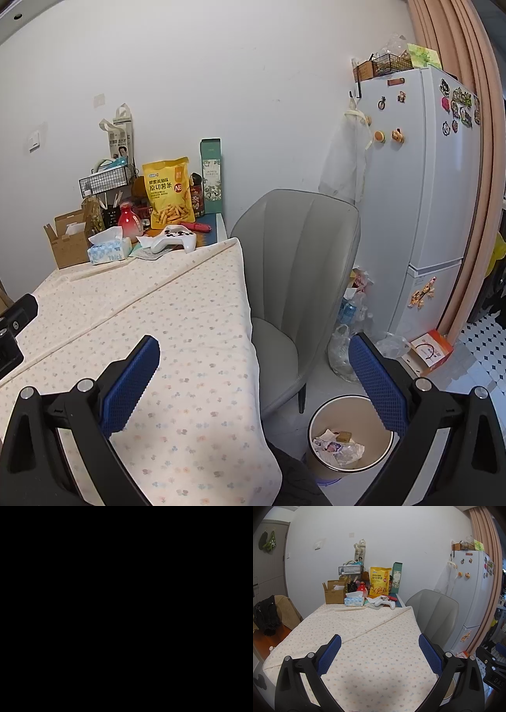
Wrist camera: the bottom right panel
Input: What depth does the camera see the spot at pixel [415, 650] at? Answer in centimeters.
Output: Around 35.7 cm.
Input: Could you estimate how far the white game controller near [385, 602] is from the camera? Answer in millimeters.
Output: 717 mm or so.
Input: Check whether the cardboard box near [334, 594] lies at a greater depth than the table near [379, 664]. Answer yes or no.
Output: Yes.
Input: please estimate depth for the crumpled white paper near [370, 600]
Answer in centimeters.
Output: 78.0 cm, roughly.
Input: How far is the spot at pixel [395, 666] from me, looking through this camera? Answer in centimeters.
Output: It's 29.0 cm away.
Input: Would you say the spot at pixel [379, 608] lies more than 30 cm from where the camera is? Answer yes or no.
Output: Yes.
